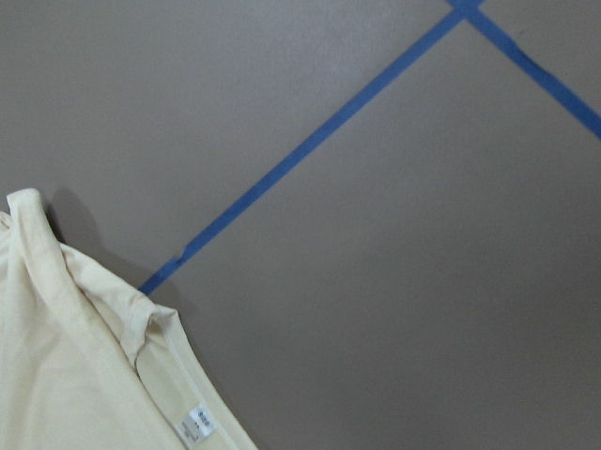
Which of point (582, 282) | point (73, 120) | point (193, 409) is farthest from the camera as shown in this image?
point (73, 120)

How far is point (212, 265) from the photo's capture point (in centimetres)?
31.4

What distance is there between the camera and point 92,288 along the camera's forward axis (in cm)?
33.9

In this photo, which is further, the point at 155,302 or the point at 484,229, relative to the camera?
the point at 155,302

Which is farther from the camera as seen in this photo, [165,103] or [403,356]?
[165,103]

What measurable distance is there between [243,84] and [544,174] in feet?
0.70

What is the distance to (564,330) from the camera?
0.804ft

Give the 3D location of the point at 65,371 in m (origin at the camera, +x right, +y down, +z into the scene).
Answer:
(-0.184, 0.115, 0.337)

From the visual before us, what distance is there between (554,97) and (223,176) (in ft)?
0.73

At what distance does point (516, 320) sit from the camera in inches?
9.97

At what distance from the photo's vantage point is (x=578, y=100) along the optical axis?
0.842 feet

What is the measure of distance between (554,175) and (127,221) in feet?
0.98

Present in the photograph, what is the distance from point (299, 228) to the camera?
299mm

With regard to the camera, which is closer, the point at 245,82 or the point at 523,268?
the point at 523,268

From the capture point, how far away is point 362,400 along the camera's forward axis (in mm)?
272

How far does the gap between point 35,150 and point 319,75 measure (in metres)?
0.26

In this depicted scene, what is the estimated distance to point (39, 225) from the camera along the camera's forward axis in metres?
0.36

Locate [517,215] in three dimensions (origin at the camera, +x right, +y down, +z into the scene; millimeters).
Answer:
(129, -5, 260)

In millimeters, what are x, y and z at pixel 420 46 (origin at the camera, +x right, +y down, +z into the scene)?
(79, -118, 289)

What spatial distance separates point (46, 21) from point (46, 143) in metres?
0.12

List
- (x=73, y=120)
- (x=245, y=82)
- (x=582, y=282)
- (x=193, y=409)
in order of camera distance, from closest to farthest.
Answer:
(x=582, y=282) → (x=193, y=409) → (x=245, y=82) → (x=73, y=120)

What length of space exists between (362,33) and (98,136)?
228 mm

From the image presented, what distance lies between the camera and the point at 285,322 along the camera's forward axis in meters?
0.29
